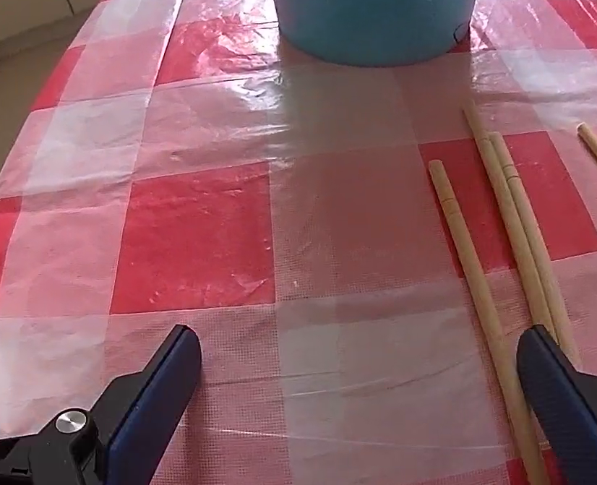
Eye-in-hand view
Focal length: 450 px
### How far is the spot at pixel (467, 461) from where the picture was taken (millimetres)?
About 100 mm.

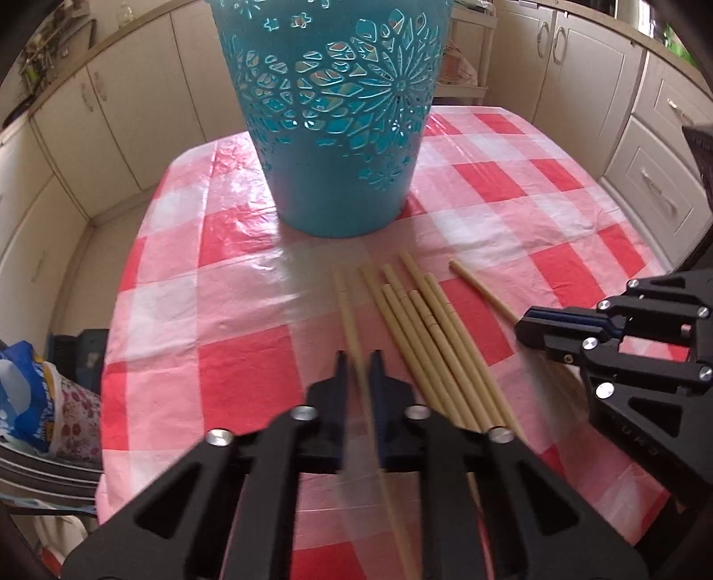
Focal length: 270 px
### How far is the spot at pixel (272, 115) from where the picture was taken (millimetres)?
About 102 mm.

